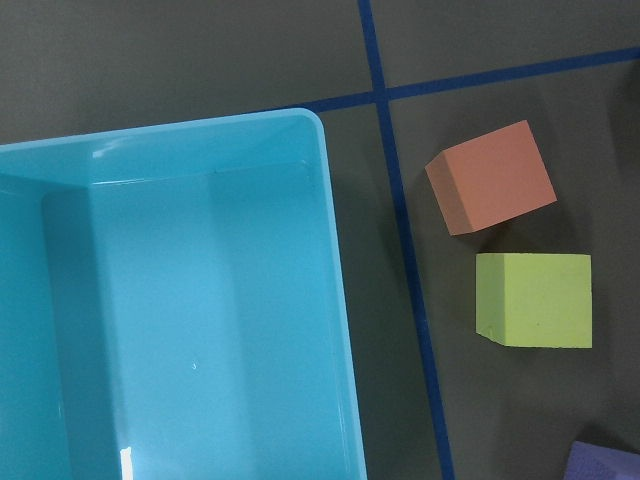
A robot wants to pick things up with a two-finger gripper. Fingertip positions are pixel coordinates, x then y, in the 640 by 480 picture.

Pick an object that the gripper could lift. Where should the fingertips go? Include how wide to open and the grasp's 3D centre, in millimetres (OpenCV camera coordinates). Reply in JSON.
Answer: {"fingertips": [[523, 242], [528, 350]], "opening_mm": 81, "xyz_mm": [155, 41, 349]}

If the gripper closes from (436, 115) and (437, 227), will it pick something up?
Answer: No

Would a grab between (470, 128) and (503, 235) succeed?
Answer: Yes

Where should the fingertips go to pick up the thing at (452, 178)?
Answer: [[470, 128], [502, 235]]

